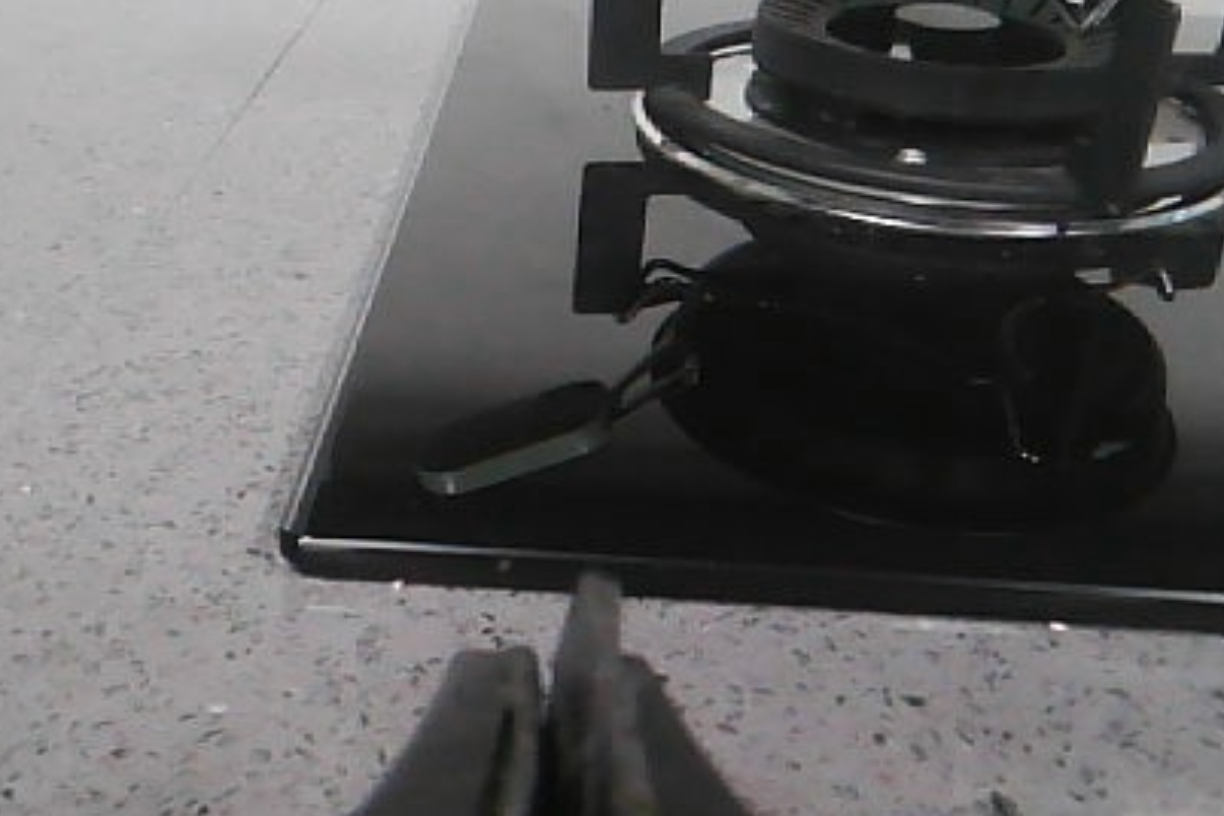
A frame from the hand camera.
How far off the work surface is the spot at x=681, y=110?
Its height is 0.6 in.
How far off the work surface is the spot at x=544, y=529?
Its height is 0.0 in.
